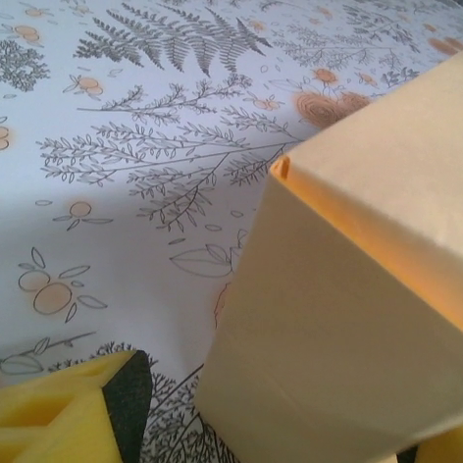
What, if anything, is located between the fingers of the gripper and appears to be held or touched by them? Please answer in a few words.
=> A pale yellow paper box
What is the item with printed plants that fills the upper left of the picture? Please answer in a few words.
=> A white patterned table cover
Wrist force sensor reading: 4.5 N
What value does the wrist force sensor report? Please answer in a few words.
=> 4.5 N
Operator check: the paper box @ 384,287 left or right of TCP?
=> Right.
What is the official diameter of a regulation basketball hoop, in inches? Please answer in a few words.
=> 18 inches
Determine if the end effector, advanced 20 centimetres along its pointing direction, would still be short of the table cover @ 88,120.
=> No.
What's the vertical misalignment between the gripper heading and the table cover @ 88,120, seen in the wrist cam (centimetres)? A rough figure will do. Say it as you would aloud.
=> Up: four centimetres.
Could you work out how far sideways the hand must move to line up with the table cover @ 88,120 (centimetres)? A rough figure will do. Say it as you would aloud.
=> Left: nine centimetres.
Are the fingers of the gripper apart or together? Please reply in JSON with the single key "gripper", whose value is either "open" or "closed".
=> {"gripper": "open"}
